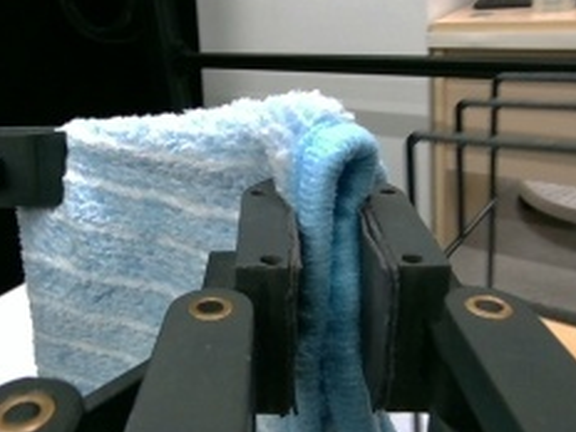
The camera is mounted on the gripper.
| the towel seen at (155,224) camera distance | 0.5 feet |
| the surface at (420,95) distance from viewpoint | 5.0 feet |
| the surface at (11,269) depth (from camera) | 5.3 feet |
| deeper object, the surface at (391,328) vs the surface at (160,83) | the surface at (160,83) |
